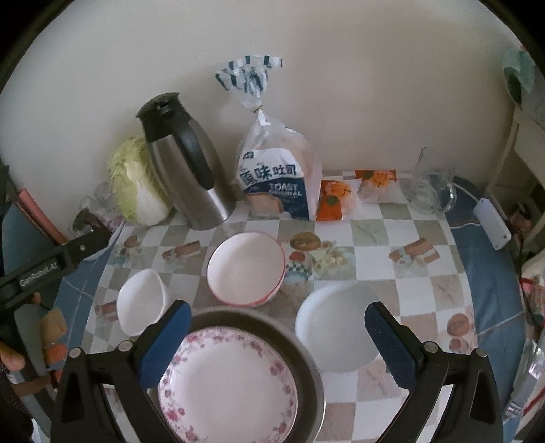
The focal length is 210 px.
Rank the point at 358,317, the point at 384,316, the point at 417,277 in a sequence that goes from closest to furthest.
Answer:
1. the point at 384,316
2. the point at 358,317
3. the point at 417,277

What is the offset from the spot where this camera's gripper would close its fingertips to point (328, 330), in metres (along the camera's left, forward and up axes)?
(-0.066, 0.117, -0.080)

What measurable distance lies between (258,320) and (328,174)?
358 mm

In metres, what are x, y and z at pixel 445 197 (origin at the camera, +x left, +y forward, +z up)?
(-0.304, 0.281, 0.077)

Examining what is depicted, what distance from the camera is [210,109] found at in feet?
1.178

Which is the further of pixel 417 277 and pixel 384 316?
pixel 417 277

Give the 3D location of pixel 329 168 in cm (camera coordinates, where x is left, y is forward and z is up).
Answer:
(-12.2, 45.1, 16.4)

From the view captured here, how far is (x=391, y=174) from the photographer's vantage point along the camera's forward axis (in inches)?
14.46

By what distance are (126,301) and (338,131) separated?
0.522 m

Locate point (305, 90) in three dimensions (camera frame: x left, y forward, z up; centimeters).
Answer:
(-5.4, 31.4, 27.9)

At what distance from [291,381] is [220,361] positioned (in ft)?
0.330

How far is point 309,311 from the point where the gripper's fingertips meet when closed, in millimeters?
136

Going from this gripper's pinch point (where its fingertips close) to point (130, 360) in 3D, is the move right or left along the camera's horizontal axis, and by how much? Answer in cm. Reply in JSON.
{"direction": "left", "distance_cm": 5.6}

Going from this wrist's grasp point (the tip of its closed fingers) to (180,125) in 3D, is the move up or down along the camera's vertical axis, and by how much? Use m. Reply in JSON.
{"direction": "up", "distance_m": 0.191}

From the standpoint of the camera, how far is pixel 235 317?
244mm

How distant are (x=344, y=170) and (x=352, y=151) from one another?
5.4 centimetres

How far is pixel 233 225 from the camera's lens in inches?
16.24

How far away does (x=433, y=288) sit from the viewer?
262 mm

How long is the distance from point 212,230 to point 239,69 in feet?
1.016

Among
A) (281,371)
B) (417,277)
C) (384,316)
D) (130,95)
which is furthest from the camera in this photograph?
(130,95)

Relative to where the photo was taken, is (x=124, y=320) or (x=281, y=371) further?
(x=124, y=320)

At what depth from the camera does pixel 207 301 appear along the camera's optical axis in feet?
1.064

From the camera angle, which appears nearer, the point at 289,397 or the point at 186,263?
the point at 289,397

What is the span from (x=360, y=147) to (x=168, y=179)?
0.393 m

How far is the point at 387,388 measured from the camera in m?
0.199

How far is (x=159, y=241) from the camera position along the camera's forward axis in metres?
0.425

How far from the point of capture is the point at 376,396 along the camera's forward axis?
0.197 m
